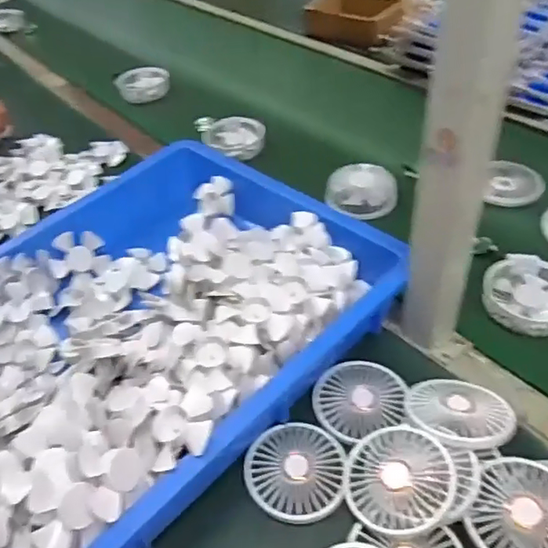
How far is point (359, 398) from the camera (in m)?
0.532
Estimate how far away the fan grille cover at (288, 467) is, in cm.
49.9
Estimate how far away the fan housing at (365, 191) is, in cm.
76.3
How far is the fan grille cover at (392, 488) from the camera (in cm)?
46.2
